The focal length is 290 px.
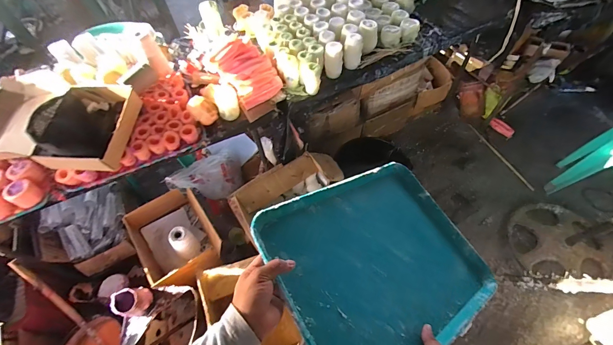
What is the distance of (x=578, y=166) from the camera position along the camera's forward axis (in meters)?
1.35

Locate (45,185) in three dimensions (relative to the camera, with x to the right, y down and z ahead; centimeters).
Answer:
(-76.8, 3.7, 85.7)

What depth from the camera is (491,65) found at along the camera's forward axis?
155.4cm

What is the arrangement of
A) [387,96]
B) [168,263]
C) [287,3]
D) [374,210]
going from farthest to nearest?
[387,96] → [168,263] → [287,3] → [374,210]

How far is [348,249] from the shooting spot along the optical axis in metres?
0.56

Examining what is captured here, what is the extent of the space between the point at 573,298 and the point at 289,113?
4.556 feet

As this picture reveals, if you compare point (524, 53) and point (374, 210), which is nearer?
point (374, 210)

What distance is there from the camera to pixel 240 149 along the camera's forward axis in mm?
1439

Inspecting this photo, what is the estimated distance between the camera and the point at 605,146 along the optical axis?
1.24m

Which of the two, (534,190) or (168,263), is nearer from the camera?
(168,263)

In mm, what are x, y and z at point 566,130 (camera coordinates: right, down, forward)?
(1449, -235, 1623)

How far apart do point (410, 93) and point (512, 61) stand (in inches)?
22.14

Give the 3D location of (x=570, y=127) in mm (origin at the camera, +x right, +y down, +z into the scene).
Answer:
(1484, -255, 1637)

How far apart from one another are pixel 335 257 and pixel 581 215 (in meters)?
1.55

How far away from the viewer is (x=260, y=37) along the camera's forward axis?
1.14 m

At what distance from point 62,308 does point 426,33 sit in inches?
67.81

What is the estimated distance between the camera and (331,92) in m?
1.06

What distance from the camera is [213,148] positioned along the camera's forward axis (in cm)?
153.0

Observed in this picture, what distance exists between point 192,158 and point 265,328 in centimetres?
129.7

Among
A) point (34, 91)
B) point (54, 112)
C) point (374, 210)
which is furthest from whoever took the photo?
point (34, 91)

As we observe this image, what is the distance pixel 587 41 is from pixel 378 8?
1.22 m

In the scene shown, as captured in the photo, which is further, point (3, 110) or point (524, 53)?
point (524, 53)

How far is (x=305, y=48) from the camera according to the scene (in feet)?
3.31
